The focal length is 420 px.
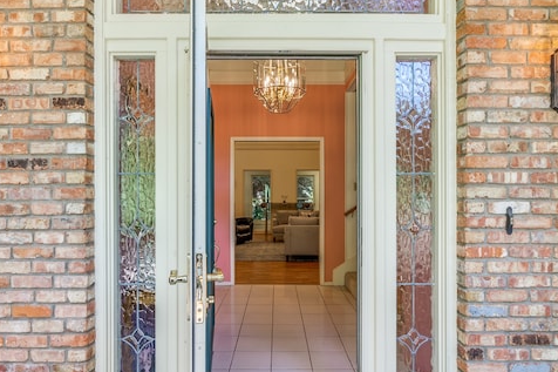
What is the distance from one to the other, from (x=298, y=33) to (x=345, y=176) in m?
4.14

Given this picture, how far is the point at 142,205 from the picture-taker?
6.99 ft

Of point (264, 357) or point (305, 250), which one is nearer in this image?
point (264, 357)

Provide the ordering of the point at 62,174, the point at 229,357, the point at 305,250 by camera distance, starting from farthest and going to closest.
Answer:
the point at 305,250, the point at 229,357, the point at 62,174

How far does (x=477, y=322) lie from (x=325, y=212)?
4.16m

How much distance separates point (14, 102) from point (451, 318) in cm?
232

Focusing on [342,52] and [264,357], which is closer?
[342,52]

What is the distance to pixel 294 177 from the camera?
45.4ft

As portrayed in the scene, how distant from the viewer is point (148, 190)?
2.13 m

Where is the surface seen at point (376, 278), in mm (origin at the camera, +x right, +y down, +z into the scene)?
(485, 458, 2127)

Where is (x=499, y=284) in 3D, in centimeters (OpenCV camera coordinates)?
(102, 45, 199)

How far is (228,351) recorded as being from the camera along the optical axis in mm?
3482

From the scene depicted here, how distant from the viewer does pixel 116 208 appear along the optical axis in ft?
6.89

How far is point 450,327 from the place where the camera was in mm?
2106

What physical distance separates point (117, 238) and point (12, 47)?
1027mm

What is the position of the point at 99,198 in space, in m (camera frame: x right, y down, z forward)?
(-0.88, 0.06, 2.05)

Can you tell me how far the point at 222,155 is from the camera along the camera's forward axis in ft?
19.7

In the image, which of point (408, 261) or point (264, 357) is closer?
point (408, 261)

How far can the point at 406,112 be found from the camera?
2.15 m

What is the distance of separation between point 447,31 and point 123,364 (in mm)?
2327

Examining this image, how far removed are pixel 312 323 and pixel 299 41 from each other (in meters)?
3.00

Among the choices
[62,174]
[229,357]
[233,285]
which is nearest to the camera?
[62,174]

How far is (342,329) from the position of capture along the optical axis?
160 inches
